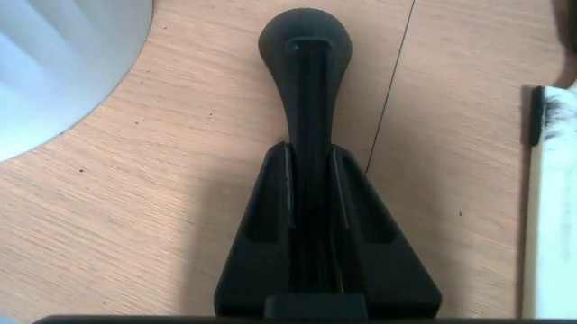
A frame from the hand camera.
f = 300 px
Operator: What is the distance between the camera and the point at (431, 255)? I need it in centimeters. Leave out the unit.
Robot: 14.1
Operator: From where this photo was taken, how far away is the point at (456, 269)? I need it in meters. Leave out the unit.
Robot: 0.137
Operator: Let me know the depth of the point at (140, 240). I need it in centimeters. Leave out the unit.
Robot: 14.6
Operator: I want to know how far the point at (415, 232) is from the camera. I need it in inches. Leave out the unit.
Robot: 5.6
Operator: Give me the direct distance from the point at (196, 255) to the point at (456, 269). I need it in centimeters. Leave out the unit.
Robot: 12.4
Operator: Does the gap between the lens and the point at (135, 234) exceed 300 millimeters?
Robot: nope
